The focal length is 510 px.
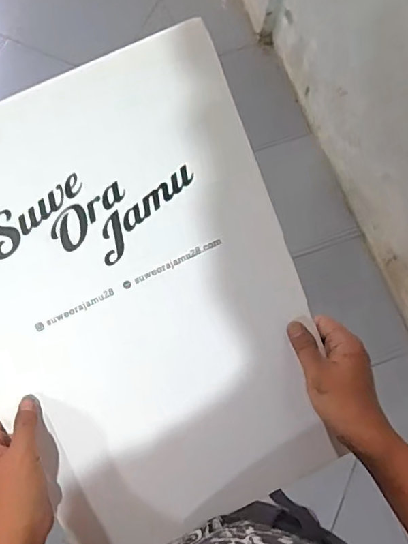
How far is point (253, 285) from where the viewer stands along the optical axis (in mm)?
466

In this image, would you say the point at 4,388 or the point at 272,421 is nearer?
the point at 4,388

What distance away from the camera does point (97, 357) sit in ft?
1.458

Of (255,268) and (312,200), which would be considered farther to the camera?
(312,200)

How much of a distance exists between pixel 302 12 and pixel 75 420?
1.583 metres

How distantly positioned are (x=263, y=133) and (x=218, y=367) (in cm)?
184.0

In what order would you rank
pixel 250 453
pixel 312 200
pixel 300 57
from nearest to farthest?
pixel 250 453, pixel 300 57, pixel 312 200

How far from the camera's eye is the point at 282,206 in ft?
6.886

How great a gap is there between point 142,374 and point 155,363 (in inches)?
0.63

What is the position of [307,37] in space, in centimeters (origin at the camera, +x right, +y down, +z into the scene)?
(30.7, -68.7, 170.2)

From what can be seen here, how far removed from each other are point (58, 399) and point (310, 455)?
0.242 metres

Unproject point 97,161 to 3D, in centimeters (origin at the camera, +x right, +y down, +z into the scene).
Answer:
(-8.9, -8.8, 43.4)

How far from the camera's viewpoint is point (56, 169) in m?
0.427

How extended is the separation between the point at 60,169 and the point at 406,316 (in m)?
1.340

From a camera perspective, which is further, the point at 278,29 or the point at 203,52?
the point at 278,29

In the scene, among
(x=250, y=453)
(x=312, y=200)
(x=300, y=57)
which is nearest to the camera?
(x=250, y=453)

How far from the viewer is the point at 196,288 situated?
1.507ft

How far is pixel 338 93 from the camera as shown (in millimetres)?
1627

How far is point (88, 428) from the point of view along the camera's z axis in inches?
17.50

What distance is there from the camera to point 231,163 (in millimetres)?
454

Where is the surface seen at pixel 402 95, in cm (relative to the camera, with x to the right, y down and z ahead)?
(48.5, -42.1, 138.1)

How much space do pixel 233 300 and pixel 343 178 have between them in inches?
52.53

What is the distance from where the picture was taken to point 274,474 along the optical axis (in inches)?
18.50
